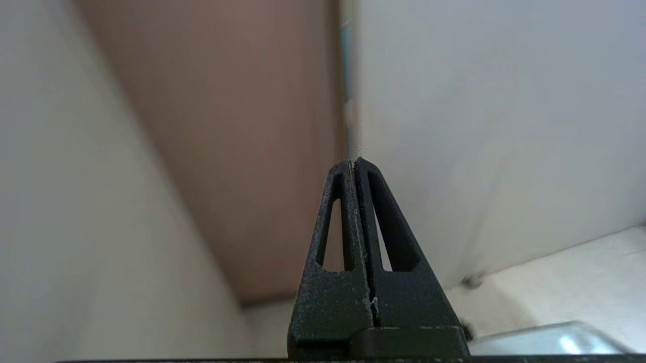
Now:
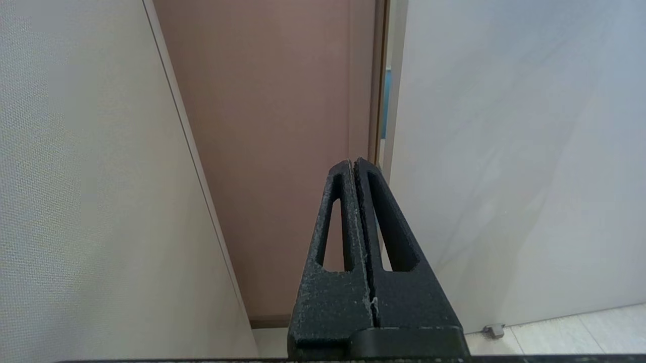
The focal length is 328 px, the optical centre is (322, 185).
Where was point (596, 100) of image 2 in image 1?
[559, 55]
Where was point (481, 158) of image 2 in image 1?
[449, 125]
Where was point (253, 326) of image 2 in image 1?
[244, 306]
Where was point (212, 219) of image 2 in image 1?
[182, 220]
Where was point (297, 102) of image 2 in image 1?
[254, 85]
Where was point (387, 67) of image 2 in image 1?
[344, 44]
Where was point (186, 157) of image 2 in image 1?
[141, 164]
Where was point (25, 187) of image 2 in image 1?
out of view
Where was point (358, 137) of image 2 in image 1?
[323, 115]
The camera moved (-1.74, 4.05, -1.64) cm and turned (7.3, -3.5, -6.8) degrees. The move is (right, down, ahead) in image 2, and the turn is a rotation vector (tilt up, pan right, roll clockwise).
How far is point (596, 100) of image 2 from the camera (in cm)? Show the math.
In image 1: (559, 55)
Lens distortion: small
Without the rotation = (559, 55) rotated by (-7.3, 3.5, 6.8) degrees = (593, 126)
Disparity in y = 126 − 100 = 26 px
Pixels from centre = 126 − 185 = -59 px
Depth = (focal length × move down − pixels from centre × move ahead) / disparity = (328 × 4.05 − (-59) × (-1.64)) / 26 = (1328.4 − 96.76) / 26 = 1231.64 / 26 = 47.4 cm
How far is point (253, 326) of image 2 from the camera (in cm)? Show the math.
In image 1: (244, 306)
Lens distortion: small
Without the rotation = (244, 306) rotated by (-7.3, 3.5, 6.8) degrees = (244, 344)
Disparity in y = 344 − 326 = 18 px
Pixels from centre = 344 − 185 = 159 px
Depth = (focal length × move down − pixels from centre × move ahead) / disparity = (328 × 4.05 − 159 × (-1.64)) / 18 = (1328.4 − (-260.76)) / 18 = 1589.16 / 18 = 88.3 cm
